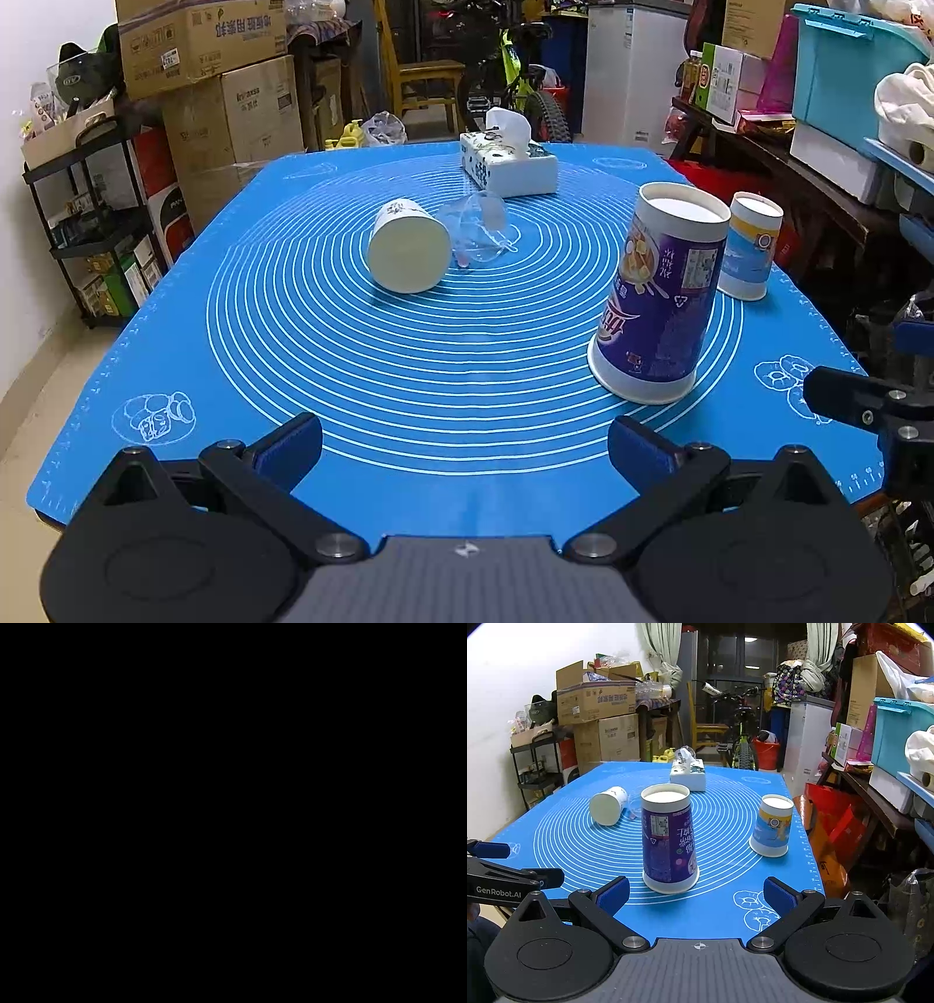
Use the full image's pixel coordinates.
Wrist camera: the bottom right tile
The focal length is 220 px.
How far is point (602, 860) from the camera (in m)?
0.323
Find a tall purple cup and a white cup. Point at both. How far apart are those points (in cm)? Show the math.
Tall purple cup: pixel (668, 842), depth ≈ 24.1 cm
White cup: pixel (608, 806), depth ≈ 39.1 cm
Gap in the image plane ≈ 15.0 cm
Depth gap = 39.1 - 24.1 = 15.0 cm
Total distance = sqrt(gap in the image plane^2 + depth gap^2) = sqrt(15.0^2 + 15.0^2) = 21.2 cm
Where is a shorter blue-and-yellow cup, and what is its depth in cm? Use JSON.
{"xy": [772, 826], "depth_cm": 31.9}
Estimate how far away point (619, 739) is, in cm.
122.4
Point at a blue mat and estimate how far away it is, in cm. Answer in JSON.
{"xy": [730, 915], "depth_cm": 24.7}
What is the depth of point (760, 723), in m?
2.420
